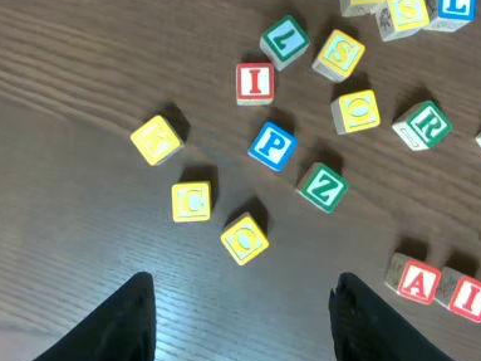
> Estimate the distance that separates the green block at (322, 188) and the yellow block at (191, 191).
Approximately 105mm.
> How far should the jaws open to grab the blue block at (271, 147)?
Approximately 29mm.
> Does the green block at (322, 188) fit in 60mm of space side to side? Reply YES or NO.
YES.
